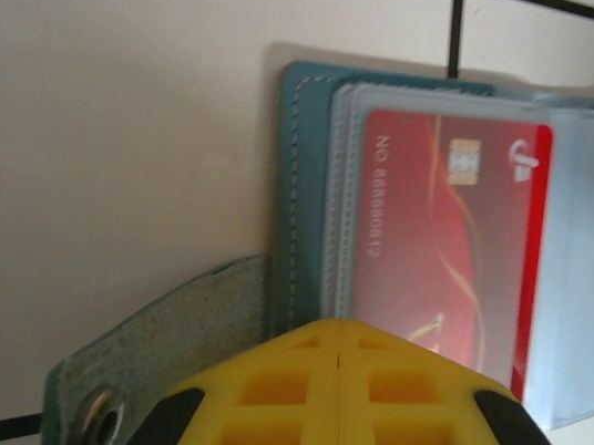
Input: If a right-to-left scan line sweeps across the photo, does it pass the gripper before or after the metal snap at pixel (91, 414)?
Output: Before.
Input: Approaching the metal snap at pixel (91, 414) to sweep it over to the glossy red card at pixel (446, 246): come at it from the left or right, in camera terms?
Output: Left.
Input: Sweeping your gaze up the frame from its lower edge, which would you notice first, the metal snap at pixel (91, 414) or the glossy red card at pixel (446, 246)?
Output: The metal snap.
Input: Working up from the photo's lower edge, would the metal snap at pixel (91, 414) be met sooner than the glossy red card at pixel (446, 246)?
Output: Yes.
